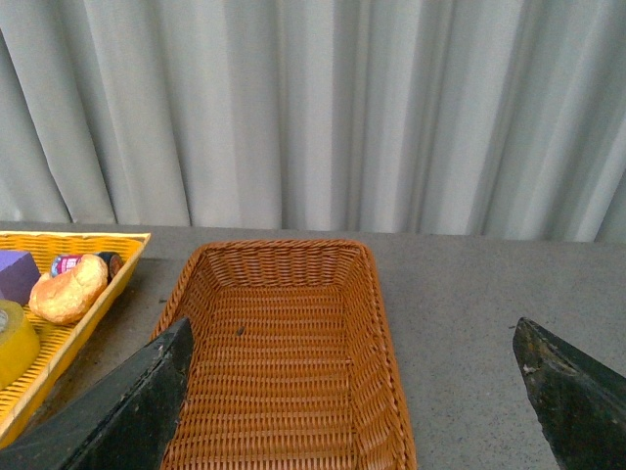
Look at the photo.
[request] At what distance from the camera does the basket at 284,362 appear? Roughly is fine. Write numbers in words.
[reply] Four hundred twenty-eight millimetres
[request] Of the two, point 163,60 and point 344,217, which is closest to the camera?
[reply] Point 163,60
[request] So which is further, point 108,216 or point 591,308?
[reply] Point 108,216
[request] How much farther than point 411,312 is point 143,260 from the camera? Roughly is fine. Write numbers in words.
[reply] One hundred eleven millimetres
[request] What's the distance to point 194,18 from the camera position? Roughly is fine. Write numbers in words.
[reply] Five hundred fifty millimetres
